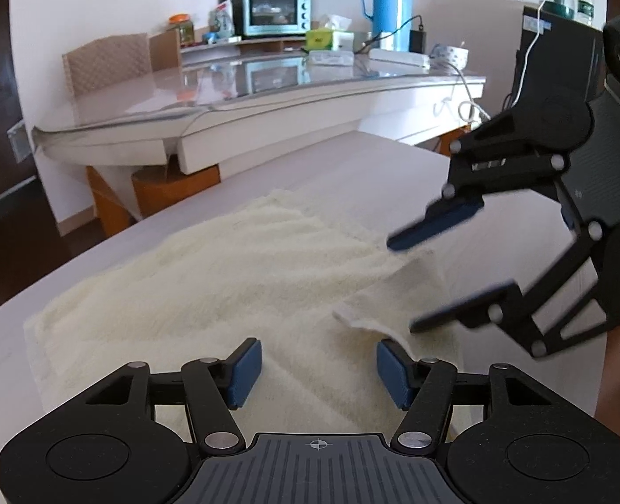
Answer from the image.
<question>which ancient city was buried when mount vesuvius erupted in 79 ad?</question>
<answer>pompeii, along with herculaneum</answer>
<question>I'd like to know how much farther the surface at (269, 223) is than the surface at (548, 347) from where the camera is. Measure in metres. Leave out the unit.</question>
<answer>0.170</answer>
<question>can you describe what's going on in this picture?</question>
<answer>a cream-coloured cloth is spread out on a pale surface, with one corner of it lifted up near some black gripper fingers. another black gripper with blue-grey tips sits along the bottom edge. behind them there's a table with a shiny top, and some household things further back.</answer>
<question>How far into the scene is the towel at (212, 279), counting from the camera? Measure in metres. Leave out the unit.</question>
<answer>0.229</answer>
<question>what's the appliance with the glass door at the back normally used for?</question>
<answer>it looks like a microwave or small oven, which is normally used for heating food.</answer>
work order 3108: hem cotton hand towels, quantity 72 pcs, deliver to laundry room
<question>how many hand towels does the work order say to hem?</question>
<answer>72 pcs</answer>
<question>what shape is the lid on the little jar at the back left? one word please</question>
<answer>round</answer>
